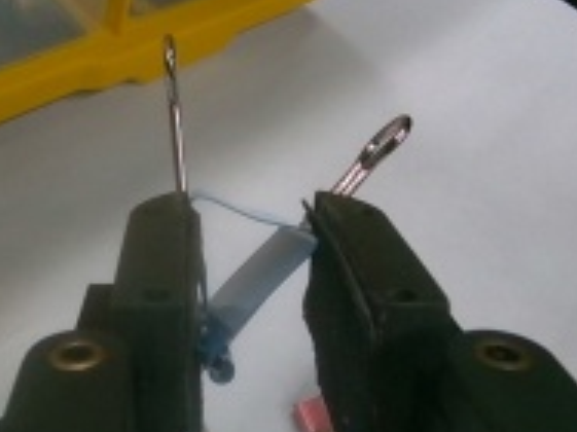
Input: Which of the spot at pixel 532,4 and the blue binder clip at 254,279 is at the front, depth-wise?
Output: blue binder clip at 254,279
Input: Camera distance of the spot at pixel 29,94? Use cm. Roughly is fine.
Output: 24
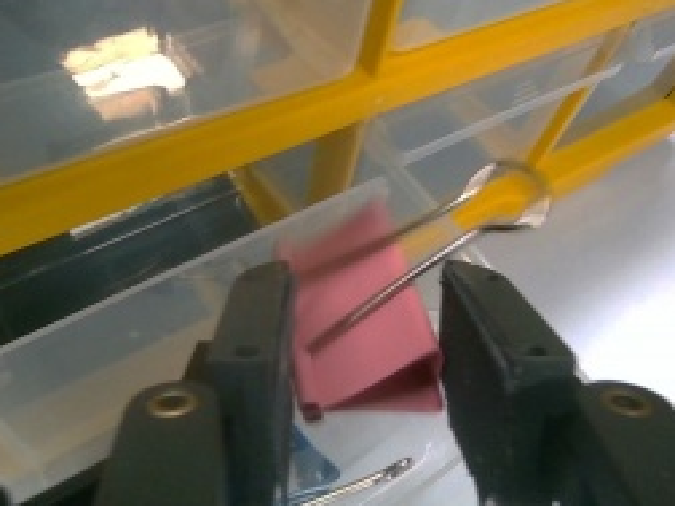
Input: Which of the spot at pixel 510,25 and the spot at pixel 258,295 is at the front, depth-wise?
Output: spot at pixel 258,295
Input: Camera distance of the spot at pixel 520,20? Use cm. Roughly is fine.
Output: 18
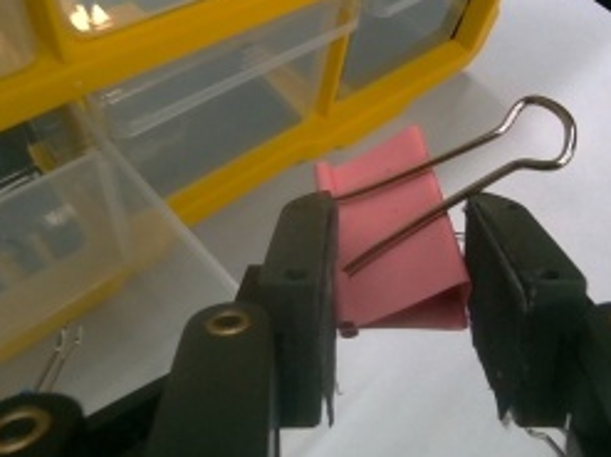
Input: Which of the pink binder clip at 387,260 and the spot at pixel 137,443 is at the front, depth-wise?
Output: spot at pixel 137,443
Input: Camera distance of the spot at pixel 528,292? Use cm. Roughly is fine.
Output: 7
